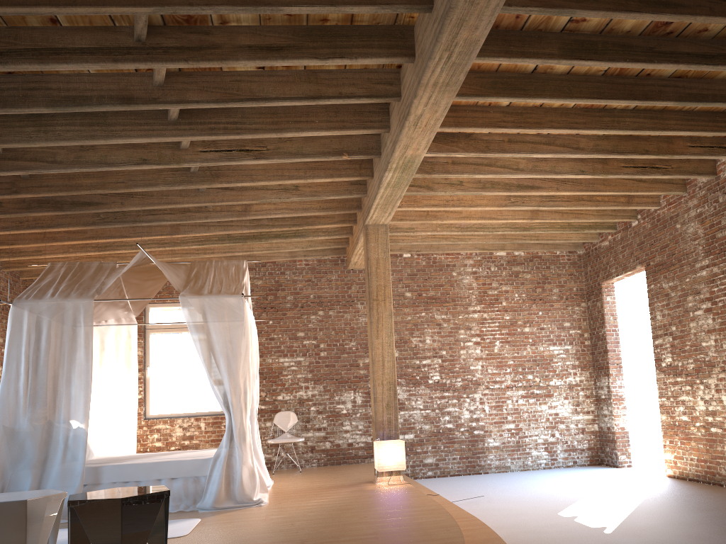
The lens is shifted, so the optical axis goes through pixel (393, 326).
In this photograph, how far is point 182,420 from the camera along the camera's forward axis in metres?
9.54

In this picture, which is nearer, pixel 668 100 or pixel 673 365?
pixel 668 100

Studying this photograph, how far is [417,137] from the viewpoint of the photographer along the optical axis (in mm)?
5239

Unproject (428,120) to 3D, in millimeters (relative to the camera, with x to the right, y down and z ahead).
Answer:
(265, -1627, 4935)

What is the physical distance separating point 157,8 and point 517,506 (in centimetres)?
585

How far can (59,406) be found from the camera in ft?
19.9

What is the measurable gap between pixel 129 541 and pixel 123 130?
3467 millimetres

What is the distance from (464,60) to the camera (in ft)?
13.4

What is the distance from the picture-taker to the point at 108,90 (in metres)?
4.69

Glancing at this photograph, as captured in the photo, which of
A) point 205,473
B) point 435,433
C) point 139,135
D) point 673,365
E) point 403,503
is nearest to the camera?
point 139,135

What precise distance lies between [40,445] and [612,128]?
620 centimetres

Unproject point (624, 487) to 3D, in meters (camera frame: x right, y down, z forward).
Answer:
(2.93, 2.05, 7.92)

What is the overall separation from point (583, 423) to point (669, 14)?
296 inches

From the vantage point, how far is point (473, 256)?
10632 mm

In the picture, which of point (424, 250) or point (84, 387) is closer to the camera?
point (84, 387)

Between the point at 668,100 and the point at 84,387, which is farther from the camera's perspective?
the point at 84,387

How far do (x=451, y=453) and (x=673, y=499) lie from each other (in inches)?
152

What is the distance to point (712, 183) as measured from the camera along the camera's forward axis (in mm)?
7561

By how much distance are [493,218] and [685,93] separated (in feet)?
11.7

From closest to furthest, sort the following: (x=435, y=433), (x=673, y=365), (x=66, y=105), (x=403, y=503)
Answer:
(x=66, y=105) < (x=403, y=503) < (x=673, y=365) < (x=435, y=433)

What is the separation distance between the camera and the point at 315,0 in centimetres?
379

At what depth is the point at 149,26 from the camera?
421 cm

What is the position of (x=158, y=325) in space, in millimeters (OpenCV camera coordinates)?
(-3670, -9, 9737)
